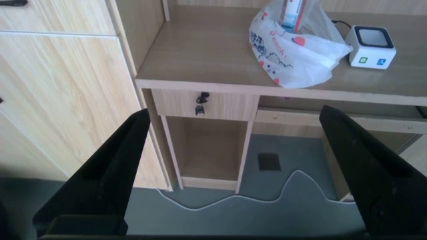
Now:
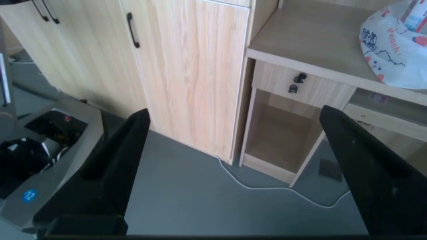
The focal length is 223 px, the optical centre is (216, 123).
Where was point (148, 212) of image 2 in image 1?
out of view
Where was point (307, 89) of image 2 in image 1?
[215, 106]
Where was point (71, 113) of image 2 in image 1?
out of view
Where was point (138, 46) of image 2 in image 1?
[1, 101]
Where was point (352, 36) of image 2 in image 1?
[244, 39]
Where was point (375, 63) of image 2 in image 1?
[269, 66]
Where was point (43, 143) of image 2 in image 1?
out of view
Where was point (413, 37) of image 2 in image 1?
[292, 38]
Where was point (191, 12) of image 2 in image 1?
[50, 51]
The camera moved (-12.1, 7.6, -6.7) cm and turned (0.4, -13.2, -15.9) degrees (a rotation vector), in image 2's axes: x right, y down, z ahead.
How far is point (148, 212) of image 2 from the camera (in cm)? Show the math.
In image 1: out of view, so can't triangulate
Depth ≈ 96.2 cm
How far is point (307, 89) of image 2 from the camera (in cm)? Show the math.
In image 1: (215, 106)
Lens distortion: small
Without the rotation = (215, 106) rotated by (-0.4, 13.2, 15.9) degrees = (271, 115)
Disparity in x = 271 - 307 = -36 px
Pixels from centre = 271 - 216 = 55 px
Depth = (focal length · move right - pixels from centre · move ahead) / disparity = (223 · (-12.1) - 55 · (-6.7)) / (-36) = (-2698.3 - (-368.5)) / (-36) = -2329.8 / (-36) = 64.7 cm
